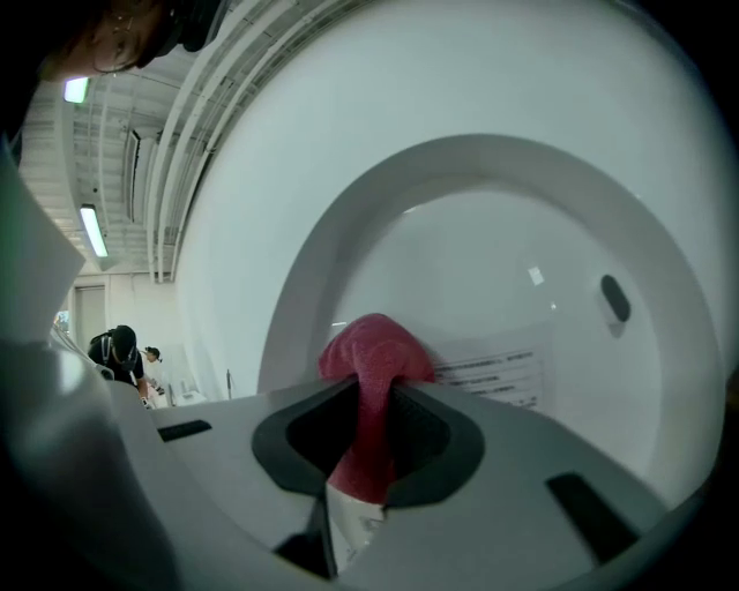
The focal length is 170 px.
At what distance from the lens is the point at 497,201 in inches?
4.89

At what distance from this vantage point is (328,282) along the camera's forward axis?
184 mm

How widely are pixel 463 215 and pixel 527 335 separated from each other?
112 mm

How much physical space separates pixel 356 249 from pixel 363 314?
0.069 metres

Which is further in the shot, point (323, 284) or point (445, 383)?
point (323, 284)

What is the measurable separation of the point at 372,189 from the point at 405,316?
127mm

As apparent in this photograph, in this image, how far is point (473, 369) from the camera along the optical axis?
0.117 metres

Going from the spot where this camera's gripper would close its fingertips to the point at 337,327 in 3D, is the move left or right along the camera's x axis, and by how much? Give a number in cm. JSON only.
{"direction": "left", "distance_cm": 2.8}

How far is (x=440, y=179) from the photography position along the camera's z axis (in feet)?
0.472

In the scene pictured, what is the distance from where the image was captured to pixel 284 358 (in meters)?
0.166

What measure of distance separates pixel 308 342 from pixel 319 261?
0.293 ft

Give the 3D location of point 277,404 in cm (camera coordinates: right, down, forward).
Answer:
(-3.9, 4.7, 6.1)

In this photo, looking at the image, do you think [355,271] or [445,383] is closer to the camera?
[445,383]

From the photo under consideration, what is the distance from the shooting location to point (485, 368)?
0.372ft

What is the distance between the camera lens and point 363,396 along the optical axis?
95 millimetres

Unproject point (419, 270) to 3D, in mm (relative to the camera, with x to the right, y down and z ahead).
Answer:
(43, -20, 151)

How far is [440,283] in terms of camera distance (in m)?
0.141

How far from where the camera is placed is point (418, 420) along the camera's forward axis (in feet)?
0.229

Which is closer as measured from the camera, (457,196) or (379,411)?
(379,411)

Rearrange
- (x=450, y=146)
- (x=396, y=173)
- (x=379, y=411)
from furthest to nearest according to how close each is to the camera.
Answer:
1. (x=396, y=173)
2. (x=450, y=146)
3. (x=379, y=411)

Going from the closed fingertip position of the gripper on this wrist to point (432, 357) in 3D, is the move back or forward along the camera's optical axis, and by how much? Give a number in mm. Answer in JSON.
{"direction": "forward", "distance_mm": 28}

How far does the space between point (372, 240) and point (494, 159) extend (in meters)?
0.138

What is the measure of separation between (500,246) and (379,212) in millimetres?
118

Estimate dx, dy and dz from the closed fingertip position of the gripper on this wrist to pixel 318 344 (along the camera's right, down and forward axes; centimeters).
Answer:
(-5.1, 0.4, 7.7)

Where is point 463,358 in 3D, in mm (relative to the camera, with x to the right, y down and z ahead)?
(72, 51, 123)

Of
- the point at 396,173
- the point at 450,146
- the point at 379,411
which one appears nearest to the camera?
the point at 379,411

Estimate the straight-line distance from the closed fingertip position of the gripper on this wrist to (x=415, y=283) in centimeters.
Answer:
8.9
